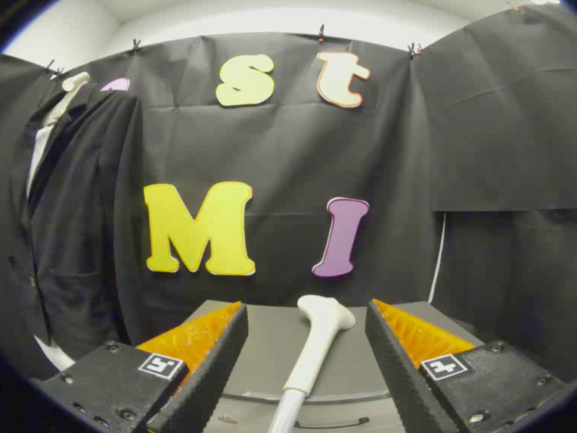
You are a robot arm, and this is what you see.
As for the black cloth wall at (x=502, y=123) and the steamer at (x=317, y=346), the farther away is the black cloth wall.
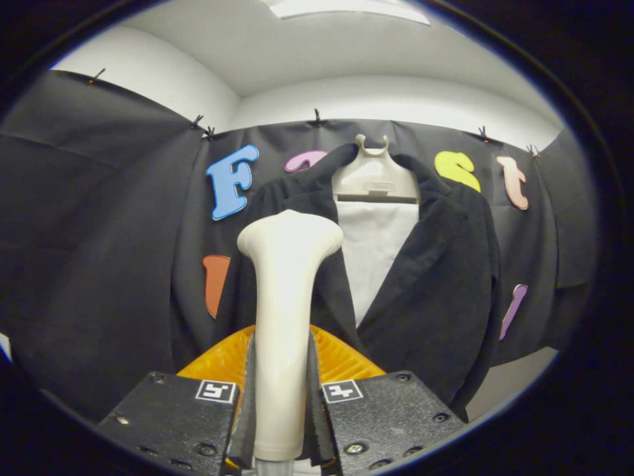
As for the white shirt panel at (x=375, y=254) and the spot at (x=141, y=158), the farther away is the spot at (x=141, y=158).
